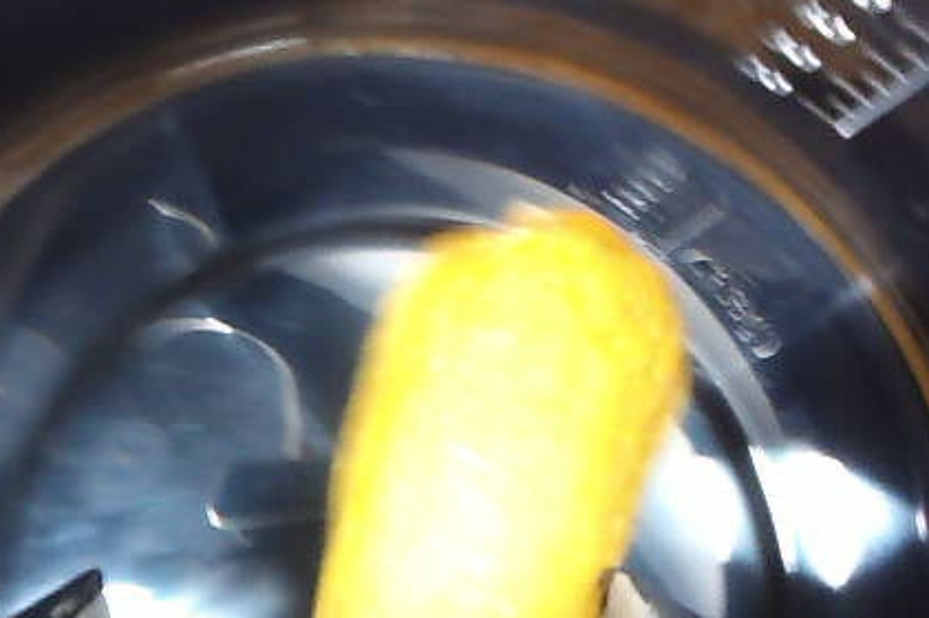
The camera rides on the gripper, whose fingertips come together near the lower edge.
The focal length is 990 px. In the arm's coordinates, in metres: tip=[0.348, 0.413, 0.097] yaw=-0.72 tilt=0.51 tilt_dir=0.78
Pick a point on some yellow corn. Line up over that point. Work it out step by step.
Yellow corn: at (488, 608)
Spot straight below the gripper: (358, 595)
Offset right in the picture ~ 0.015 m
Offset up in the picture ~ 0.000 m
Picture right, in the arm's axes = (cos(yaw), sin(yaw)) = (cos(-0.72), sin(-0.72)) = (0.752, -0.659)
Picture up, in the arm's axes = (-sin(yaw), cos(yaw)) = (0.659, 0.752)
Move = offset right * picture right + offset up * picture up = 0.015 * (0.752, -0.659) + 0.000 * (0.659, 0.752) = (0.011, -0.010) m
New position = tip + move = (0.348, 0.413) + (0.011, -0.010) = (0.359, 0.403) m
Distance to move = sqrt(0.011**2 + (-0.010)**2) = 0.015 m
Lined up before moving (within 0.02 m)? 0.015 < 0.02, so yes
